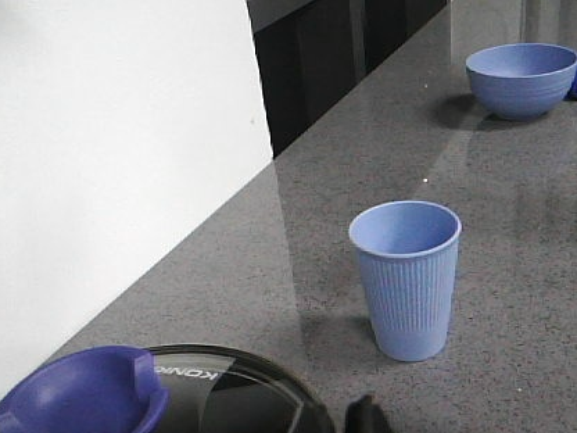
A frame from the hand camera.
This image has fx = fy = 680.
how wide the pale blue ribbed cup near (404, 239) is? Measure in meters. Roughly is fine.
About 0.07 m.
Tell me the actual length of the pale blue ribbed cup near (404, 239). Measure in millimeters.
Probably 123 mm.
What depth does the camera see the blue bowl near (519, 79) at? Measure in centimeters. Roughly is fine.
Depth: 85 cm.
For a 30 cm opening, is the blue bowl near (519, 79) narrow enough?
yep
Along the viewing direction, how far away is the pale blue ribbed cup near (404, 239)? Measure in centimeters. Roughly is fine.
It's 54 cm away.
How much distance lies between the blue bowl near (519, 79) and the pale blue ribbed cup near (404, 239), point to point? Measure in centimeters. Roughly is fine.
Somewhere around 41 cm.
